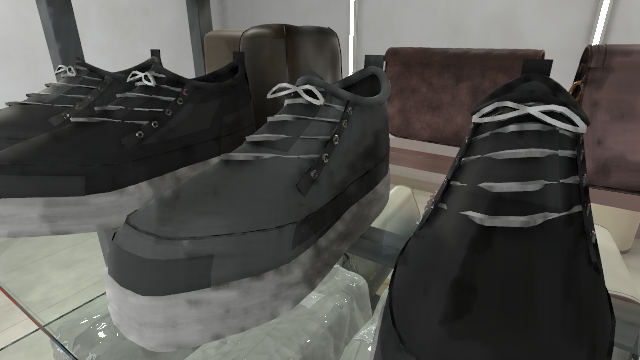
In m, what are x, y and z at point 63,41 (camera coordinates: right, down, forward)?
(-0.331, -0.179, 0.465)

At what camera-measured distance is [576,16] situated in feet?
6.930

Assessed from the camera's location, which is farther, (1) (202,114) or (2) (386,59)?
(2) (386,59)

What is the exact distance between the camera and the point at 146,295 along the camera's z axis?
0.149 meters

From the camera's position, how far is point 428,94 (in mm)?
491

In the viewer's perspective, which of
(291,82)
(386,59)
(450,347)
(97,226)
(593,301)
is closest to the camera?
(450,347)

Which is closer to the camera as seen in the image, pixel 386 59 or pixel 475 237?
pixel 475 237

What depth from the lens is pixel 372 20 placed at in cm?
279.0

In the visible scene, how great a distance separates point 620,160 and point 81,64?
0.557 meters

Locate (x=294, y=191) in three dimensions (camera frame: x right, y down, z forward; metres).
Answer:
(-0.014, 0.006, 0.196)

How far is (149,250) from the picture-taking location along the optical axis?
0.149 meters

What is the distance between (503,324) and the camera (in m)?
0.097

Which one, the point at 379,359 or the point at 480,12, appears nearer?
the point at 379,359

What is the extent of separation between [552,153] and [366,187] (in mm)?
133

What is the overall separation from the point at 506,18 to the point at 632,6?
62.0 cm

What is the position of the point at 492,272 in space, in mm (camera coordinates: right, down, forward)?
(53, 29, 112)

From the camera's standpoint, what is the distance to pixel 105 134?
0.923ft

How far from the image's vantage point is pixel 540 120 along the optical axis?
163 millimetres

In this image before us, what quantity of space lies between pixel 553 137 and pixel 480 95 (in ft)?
1.055

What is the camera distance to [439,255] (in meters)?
0.125

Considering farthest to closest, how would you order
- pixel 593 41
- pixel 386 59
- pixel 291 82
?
1. pixel 593 41
2. pixel 386 59
3. pixel 291 82

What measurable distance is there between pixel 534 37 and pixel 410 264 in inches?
104.61

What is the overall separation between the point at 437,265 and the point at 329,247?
0.107 metres
